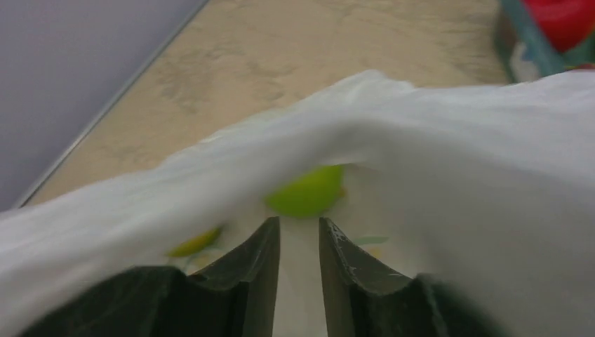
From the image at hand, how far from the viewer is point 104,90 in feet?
1.474

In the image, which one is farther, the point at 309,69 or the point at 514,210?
the point at 309,69

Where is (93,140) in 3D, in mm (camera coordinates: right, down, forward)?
(-268, -41, 386)

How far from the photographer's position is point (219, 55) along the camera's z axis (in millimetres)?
417

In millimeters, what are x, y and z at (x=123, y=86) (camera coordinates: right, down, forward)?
(-267, -128, 450)

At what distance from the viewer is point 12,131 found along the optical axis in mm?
373

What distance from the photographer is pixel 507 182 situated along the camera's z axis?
0.703 ft

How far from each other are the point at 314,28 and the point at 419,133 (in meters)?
0.241

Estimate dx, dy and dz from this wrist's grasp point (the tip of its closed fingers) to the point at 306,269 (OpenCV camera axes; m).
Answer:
(0.005, 0.059, 0.121)

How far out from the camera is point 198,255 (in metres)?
0.290

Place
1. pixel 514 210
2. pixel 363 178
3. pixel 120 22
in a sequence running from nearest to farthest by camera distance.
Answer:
pixel 514 210 < pixel 363 178 < pixel 120 22

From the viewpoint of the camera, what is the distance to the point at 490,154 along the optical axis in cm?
22.0

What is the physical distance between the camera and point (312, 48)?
39.1cm

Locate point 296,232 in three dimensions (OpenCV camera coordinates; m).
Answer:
(-0.006, 0.056, 0.286)

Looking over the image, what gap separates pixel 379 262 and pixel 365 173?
0.213 meters

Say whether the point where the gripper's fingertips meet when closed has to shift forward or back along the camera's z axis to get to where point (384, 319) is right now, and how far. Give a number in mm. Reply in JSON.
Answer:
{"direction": "back", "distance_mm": 101}

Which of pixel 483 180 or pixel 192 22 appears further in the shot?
pixel 192 22

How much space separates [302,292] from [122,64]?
0.432m

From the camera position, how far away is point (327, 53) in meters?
0.383

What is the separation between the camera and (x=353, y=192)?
0.294m

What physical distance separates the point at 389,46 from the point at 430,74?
0.213ft

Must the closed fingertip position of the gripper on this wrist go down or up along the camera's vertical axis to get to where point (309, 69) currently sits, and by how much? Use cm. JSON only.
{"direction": "up", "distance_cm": 15.4}

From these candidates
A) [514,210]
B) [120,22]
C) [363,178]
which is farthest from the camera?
[120,22]

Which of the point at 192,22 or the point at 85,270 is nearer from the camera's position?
the point at 85,270

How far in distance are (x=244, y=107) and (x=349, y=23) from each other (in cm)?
18.0

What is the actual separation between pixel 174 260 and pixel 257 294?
0.257 m

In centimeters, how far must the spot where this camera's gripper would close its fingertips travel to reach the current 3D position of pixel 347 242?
4.5
